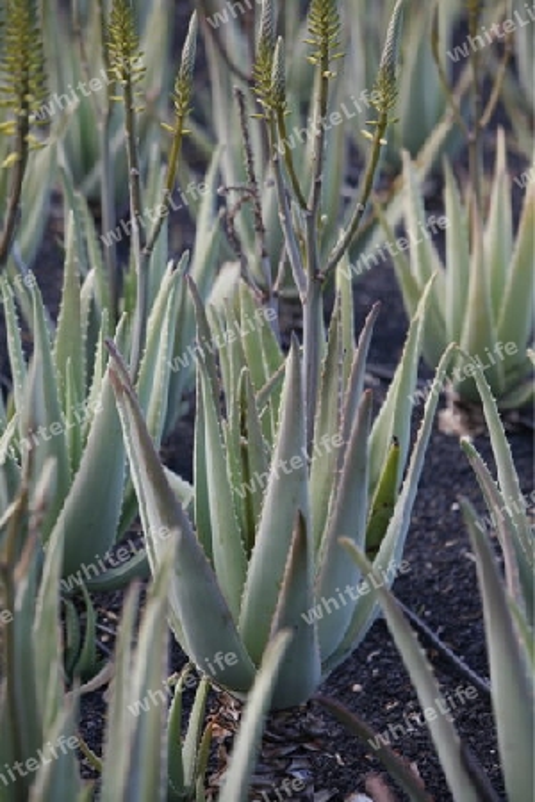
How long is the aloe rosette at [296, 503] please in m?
0.58 meters.
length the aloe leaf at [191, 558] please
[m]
0.48 meters.
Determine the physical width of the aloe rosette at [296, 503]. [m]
0.38 meters.
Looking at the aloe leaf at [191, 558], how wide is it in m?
0.07 meters.
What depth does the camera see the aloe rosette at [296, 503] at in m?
2.79 meters.
